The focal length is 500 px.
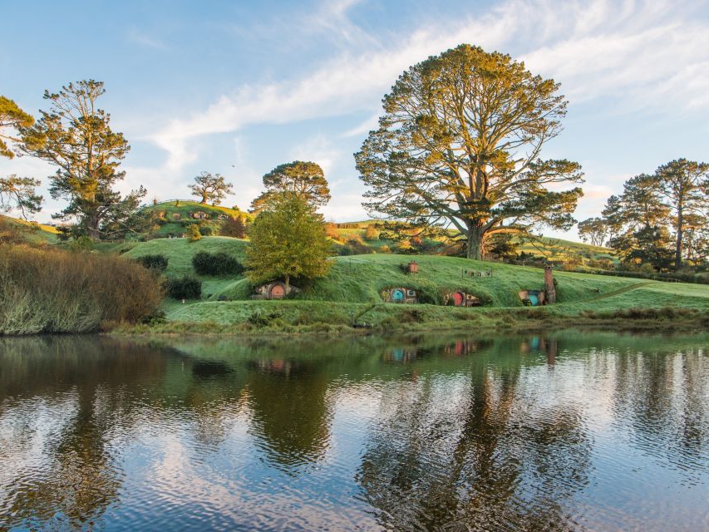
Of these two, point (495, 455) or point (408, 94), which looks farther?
point (408, 94)

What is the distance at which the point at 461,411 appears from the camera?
15848 mm

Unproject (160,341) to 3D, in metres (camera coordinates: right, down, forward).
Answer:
(-13.09, 5.06, 33.51)

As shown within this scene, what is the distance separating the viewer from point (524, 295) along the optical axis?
5500cm

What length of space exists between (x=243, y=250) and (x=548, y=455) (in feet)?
197

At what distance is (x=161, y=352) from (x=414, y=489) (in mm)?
22282

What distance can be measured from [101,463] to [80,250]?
44473mm

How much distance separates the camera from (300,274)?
4996 centimetres

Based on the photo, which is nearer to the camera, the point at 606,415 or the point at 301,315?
the point at 606,415

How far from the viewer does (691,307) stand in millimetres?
48202

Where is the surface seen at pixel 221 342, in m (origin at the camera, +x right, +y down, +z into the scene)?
(-8.95, 5.12, 33.50)

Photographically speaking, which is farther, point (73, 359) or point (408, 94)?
point (408, 94)

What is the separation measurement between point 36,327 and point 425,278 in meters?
36.6

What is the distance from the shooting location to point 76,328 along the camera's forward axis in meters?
38.0

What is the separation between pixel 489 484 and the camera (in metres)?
10.3

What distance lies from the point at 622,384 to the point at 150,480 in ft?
58.7

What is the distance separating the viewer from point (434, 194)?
217ft

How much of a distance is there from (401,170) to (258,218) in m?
20.5

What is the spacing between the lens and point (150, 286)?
42716 mm

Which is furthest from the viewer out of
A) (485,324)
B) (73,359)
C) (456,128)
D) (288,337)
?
(456,128)

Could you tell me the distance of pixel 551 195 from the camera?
6132 centimetres

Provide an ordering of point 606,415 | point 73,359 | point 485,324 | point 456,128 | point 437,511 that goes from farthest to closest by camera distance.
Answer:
point 456,128, point 485,324, point 73,359, point 606,415, point 437,511

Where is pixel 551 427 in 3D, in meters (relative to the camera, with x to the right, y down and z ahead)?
(5.68, 4.66, 14.32)
